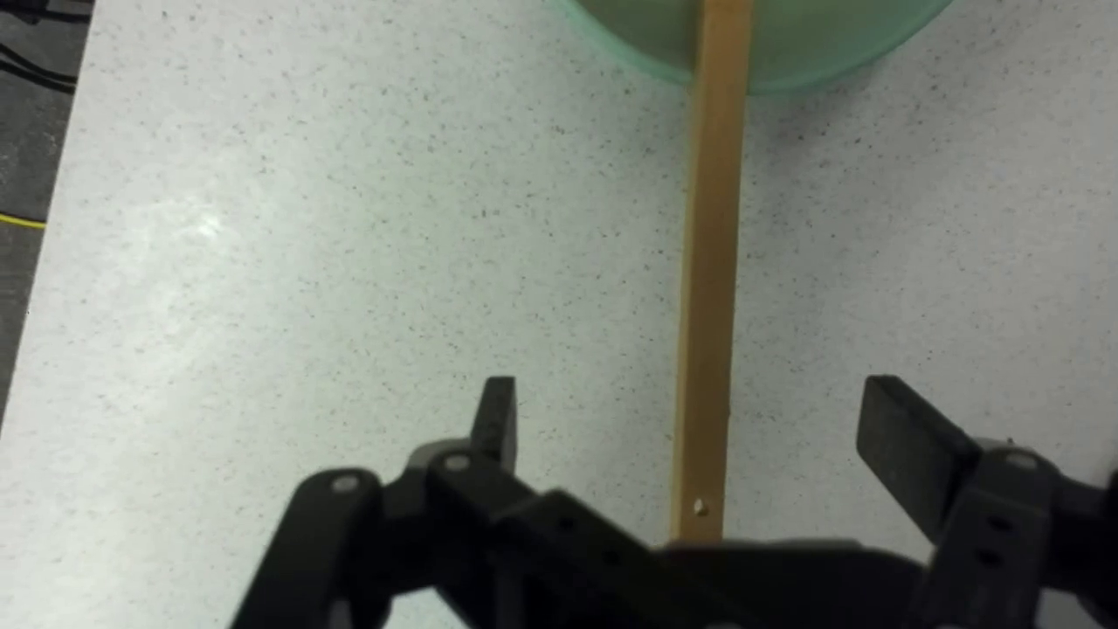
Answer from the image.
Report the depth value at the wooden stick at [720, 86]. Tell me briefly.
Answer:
Somewhere near 7.6 inches.
